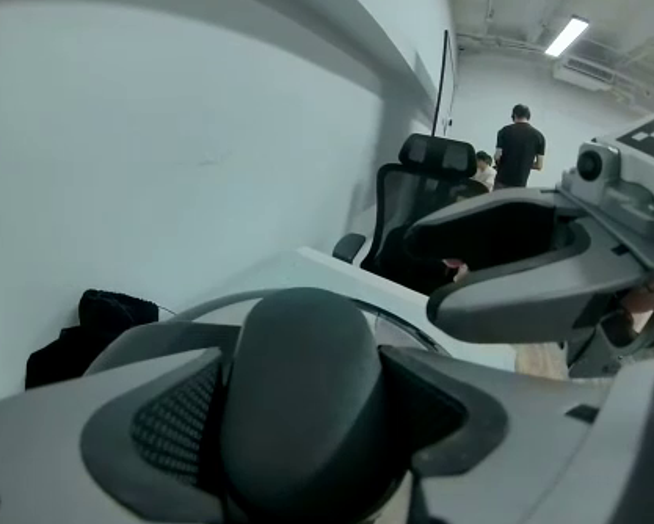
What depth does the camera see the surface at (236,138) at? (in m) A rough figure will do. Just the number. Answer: 0.46
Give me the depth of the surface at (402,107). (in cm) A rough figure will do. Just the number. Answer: 145
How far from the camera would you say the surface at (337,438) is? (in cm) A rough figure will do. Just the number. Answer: 8
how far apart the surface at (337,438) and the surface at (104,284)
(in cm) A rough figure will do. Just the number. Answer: 46
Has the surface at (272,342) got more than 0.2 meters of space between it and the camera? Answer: No
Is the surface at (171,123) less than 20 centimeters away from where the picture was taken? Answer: No
